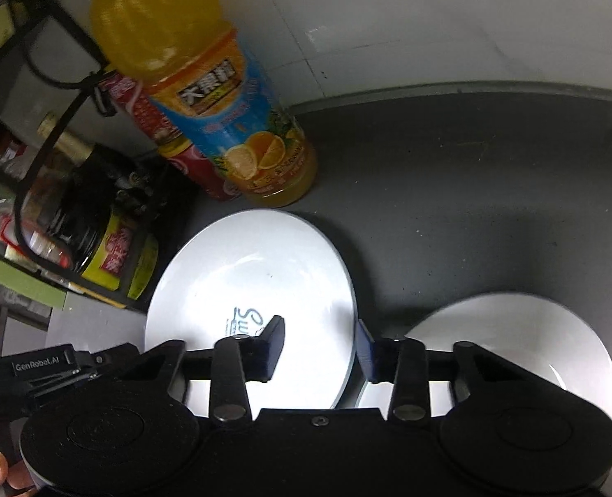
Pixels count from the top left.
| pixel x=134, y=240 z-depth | 27.0 cm |
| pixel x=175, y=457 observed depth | 4.0 cm |
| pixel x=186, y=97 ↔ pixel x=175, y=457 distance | 19.1 cm |
